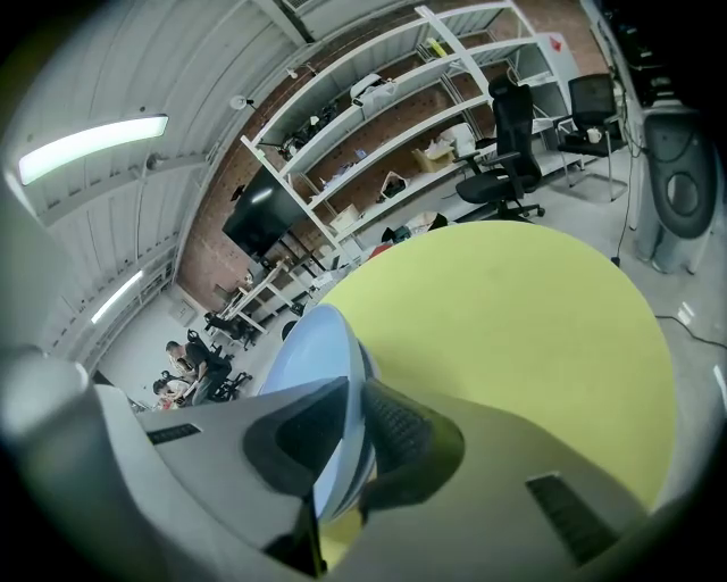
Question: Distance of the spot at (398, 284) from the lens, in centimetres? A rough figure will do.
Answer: It's roughly 31cm from the lens.

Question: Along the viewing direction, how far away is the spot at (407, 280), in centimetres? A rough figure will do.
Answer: About 31cm.

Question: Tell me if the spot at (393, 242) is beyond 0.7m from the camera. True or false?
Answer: true

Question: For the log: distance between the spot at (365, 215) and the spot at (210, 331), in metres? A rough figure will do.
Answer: 4.88m or so.

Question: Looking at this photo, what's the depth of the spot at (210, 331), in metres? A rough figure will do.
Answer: Its depth is about 3.70m.

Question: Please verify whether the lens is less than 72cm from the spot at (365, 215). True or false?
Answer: false

